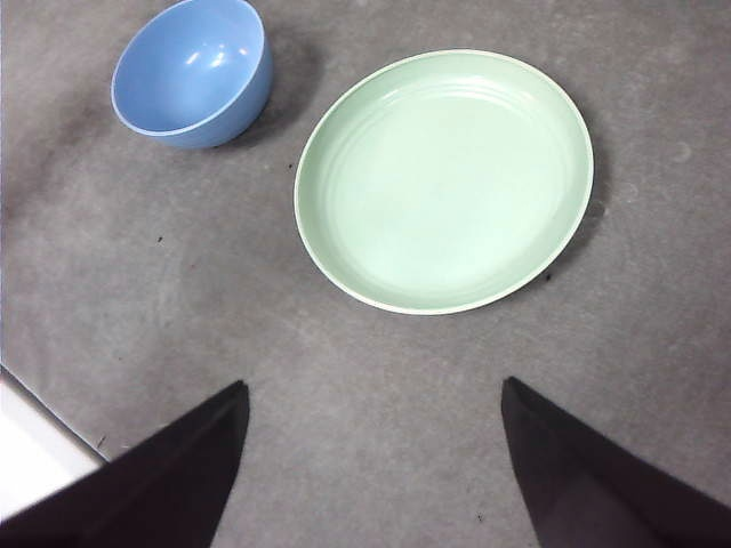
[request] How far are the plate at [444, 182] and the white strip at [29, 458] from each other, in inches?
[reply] 14.4
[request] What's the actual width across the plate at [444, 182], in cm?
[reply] 19.8
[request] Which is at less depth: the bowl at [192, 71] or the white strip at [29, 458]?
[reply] white strip
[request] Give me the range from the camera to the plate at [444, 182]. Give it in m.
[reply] 0.365
